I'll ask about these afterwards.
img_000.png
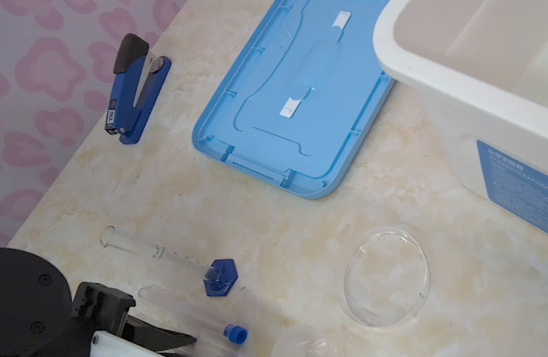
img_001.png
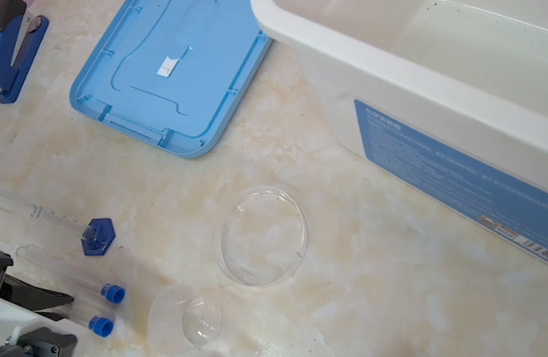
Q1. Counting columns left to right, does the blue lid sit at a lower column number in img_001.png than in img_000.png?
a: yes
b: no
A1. a

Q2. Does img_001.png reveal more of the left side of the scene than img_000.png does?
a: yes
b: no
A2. b

